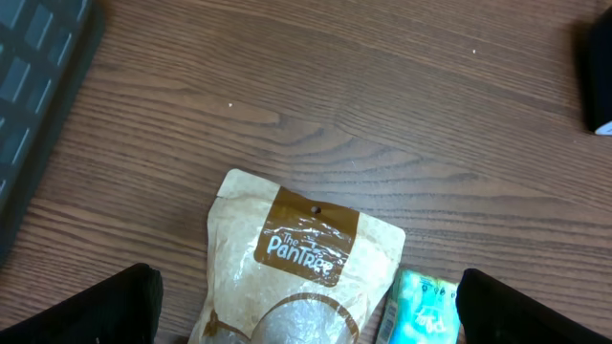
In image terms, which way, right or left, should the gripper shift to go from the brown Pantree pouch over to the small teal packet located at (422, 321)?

right

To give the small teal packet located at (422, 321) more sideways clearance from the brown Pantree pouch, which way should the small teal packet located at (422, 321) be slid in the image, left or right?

right

